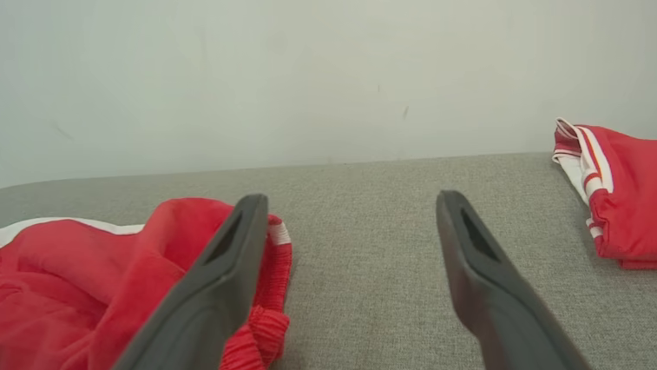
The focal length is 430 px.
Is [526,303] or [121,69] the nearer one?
[526,303]

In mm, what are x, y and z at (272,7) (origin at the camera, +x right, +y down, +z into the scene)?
(-68, -217, 531)

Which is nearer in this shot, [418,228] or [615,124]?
[418,228]

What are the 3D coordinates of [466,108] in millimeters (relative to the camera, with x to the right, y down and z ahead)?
(173, -97, 520)

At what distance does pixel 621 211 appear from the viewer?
223 millimetres

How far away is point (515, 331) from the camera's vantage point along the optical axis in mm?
70

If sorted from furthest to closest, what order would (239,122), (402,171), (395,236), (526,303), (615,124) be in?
(239,122) > (615,124) > (402,171) > (395,236) > (526,303)

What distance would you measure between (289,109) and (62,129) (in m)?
0.390

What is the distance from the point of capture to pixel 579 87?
47.3 cm

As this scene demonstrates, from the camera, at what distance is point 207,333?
76 millimetres

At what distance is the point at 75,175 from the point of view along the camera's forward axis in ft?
2.453

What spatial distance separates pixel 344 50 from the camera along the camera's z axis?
1.742 ft

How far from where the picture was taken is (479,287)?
0.081m

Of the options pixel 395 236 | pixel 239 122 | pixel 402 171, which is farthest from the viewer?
pixel 239 122

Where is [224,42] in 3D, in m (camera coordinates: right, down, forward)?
(-0.134, -0.185, 0.569)

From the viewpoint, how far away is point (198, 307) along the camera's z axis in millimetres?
78

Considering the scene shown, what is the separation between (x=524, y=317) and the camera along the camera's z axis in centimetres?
7.2

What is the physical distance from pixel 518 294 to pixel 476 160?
331 millimetres

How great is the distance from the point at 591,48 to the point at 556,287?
35.5cm

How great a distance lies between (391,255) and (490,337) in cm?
19.9

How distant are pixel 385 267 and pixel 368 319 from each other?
1.67 inches

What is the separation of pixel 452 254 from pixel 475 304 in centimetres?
1.3
